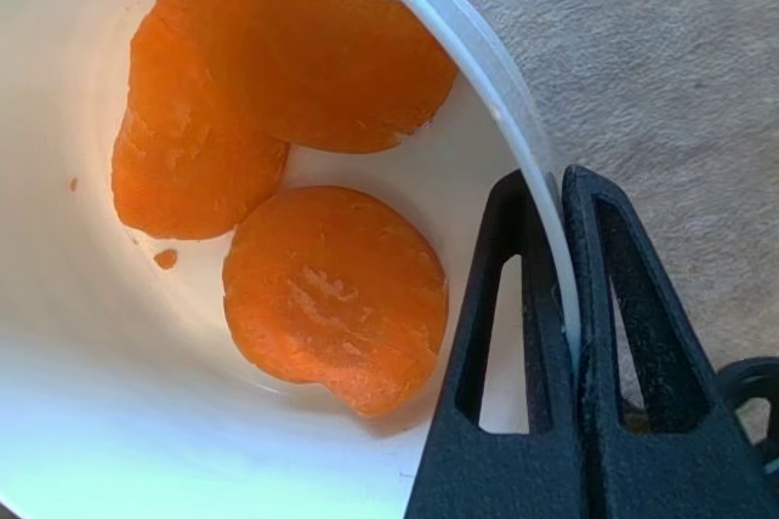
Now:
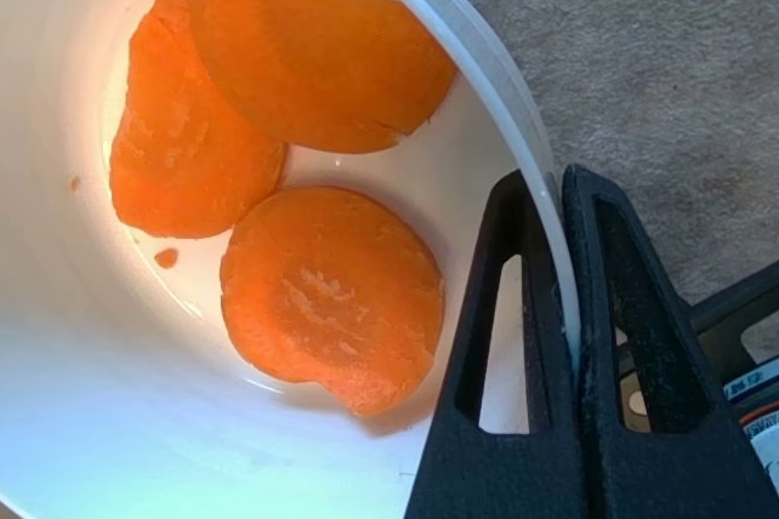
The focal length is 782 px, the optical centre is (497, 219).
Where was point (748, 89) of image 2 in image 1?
[749, 306]
